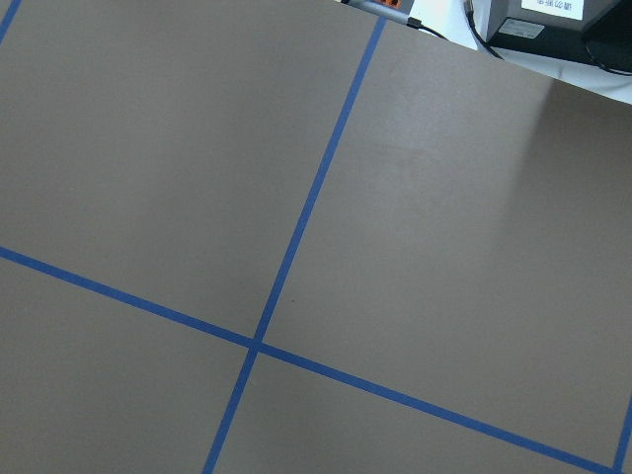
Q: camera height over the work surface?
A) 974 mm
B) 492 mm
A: B
